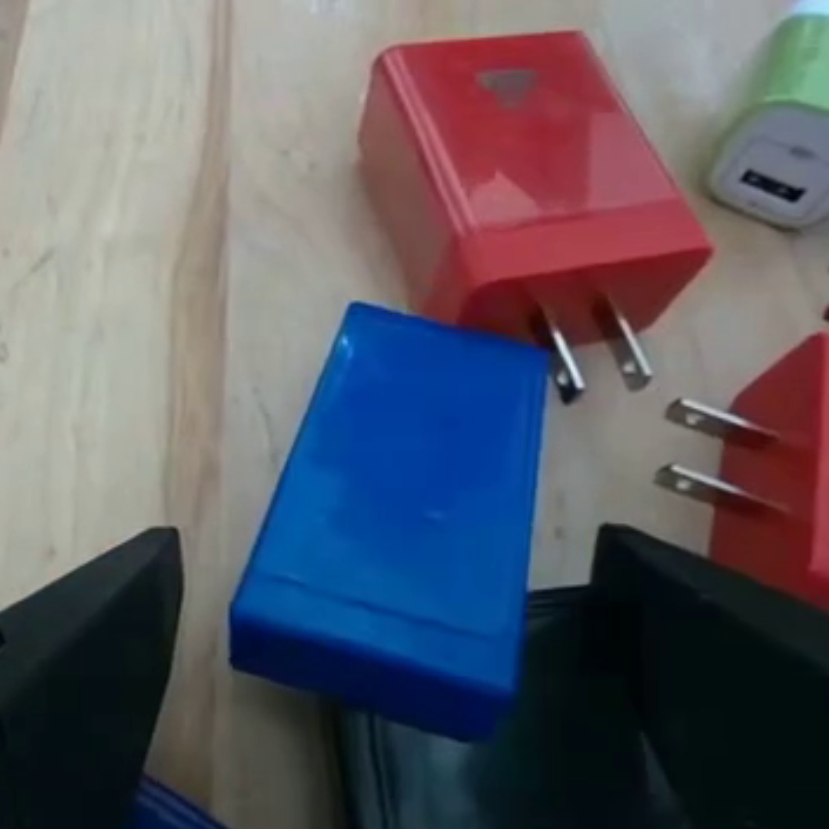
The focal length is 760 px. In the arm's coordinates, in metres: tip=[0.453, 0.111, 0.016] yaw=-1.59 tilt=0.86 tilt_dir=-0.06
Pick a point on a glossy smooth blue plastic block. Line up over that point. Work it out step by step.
Glossy smooth blue plastic block: at (395, 517)
Spot straight below the gripper: (385, 552)
Offset right in the image ≈ -0.001 m
Offset up in the image ≈ 0.000 m
Image right, in the arm's axes = (cos(yaw), sin(yaw)) = (cos(-1.59), sin(-1.59)) = (-0.019, -1.000)
Image up, in the arm's axes = (-sin(yaw), cos(yaw)) = (1.000, -0.019)
Move = offset right · image right + offset up · image up = -0.001 · (-0.019, -1.000) + 0.000 · (1.000, -0.019) = (0.000, 0.001) m
Target = tip + move = (0.453, 0.111) + (0.000, 0.001) = (0.453, 0.112) m
Length of the move = √(0.000² + 0.001²) = 0.001 m
Lined up before moving (within 0.02 m)? 0.001 < 0.02, so yes
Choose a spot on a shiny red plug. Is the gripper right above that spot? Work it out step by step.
Shiny red plug: at (524, 174)
Spot straight below the gripper: (385, 552)
Offset right in the image ≈ 0.024 m
Offset up in the image ≈ 0.061 m
Image right, in the arm's axes = (cos(yaw), sin(yaw)) = (cos(-1.59), sin(-1.59)) = (-0.019, -1.000)
Image up, in the arm's axes = (-sin(yaw), cos(yaw)) = (1.000, -0.019)
Move = offset right · image right + offset up · image up = 0.024 · (-0.019, -1.000) + 0.061 · (1.000, -0.019) = (0.061, -0.025) m
Target = tip + move = (0.453, 0.111) + (0.061, -0.025) = (0.514, 0.086) m
Length of the move = √(0.061² + (-0.025)²) = 0.066 m
Lined up (within 0.02 m)? 0.066 ≥ 0.02, so no
